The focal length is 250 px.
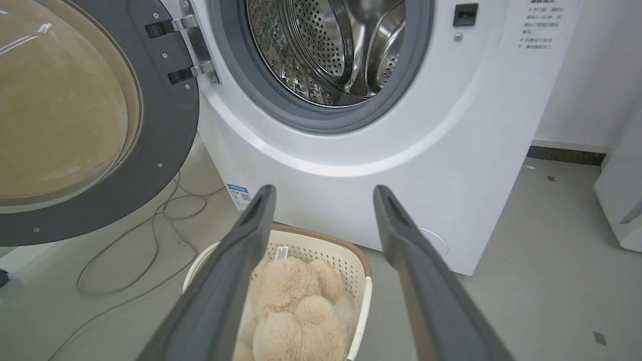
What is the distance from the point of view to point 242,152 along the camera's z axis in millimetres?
538

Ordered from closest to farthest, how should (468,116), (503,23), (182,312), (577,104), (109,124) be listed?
(182,312) → (503,23) → (468,116) → (109,124) → (577,104)

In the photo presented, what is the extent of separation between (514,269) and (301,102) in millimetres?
567

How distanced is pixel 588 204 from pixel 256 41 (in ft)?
2.90

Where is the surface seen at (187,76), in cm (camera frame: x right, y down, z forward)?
(-23.0, -17.6, 42.6)

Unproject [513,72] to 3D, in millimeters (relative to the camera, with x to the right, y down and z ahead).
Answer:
(206, -112, 256)

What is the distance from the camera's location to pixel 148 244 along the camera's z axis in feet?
2.38

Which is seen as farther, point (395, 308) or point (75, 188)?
point (395, 308)

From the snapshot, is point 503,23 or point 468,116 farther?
point 468,116

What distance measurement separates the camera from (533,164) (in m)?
0.74

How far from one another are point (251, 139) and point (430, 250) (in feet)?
1.57

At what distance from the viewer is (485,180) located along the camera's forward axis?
345 millimetres

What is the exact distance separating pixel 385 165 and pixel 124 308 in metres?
0.68

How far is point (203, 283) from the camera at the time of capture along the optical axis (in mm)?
65

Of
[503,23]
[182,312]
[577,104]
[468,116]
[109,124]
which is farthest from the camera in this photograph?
[577,104]

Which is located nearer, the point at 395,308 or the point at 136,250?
the point at 395,308

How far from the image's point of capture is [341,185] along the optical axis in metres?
0.47

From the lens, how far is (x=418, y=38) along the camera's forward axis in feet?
0.95

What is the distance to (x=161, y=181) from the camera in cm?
46.3

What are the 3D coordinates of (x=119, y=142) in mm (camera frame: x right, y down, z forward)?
(-316, -55, 381)

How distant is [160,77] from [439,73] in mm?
416

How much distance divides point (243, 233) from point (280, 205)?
52.4 centimetres

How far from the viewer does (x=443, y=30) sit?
0.28m
